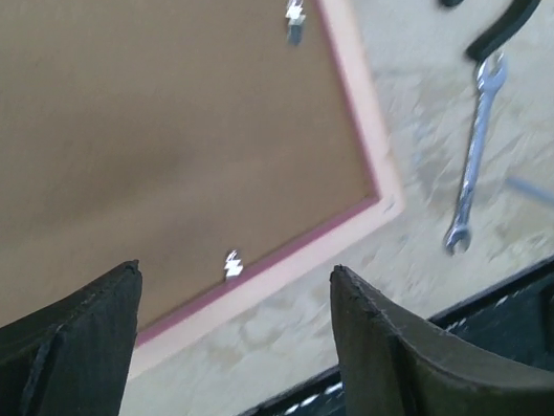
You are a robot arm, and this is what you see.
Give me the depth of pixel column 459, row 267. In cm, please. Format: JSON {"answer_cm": 33.4}
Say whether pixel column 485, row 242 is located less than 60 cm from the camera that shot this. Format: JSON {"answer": true}
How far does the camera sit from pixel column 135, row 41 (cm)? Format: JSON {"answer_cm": 19.5}
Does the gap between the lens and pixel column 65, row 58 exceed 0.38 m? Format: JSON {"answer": false}
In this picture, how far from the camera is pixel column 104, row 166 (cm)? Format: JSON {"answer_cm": 20.1}
